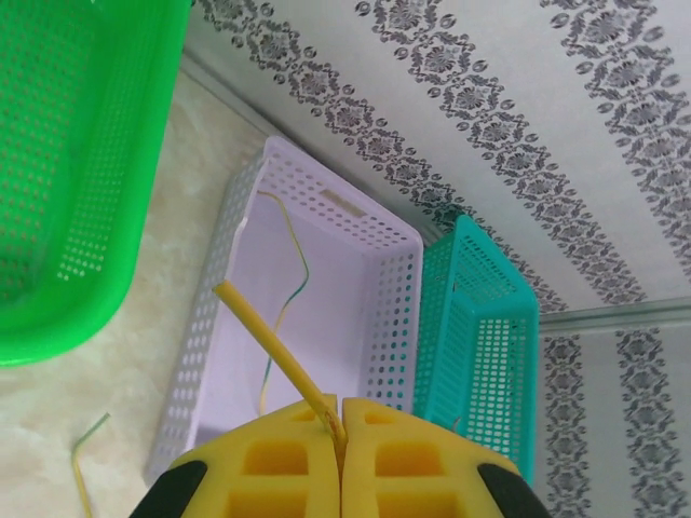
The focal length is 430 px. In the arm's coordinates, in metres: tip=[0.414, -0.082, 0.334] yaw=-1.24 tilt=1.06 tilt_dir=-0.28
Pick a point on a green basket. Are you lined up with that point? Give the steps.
Green basket: pixel (90, 65)
Spot straight below the gripper: (26, 410)
Error right in the picture ≈ -0.018 m, after correcting for the viewing angle (in raw pixels, the point is right of the landing spot)
Error up in the picture ≈ 0.295 m
Picture right, in the arm's axes = (cos(yaw), sin(yaw)) = (cos(-1.24), sin(-1.24)) = (0.325, -0.946)
Picture up, in the arm's axes = (-sin(yaw), cos(yaw)) = (0.946, 0.325)
Move = error right × picture right + error up × picture up = -0.018 × (0.325, -0.946) + 0.295 × (0.946, 0.325) = (0.273, 0.113) m
New position = tip + move = (0.414, -0.082) + (0.273, 0.113) = (0.687, 0.031) m
Length of the move = √(0.273² + 0.113²) = 0.295 m
Lined up (within 0.02 m)? 0.295 ≥ 0.02, so no
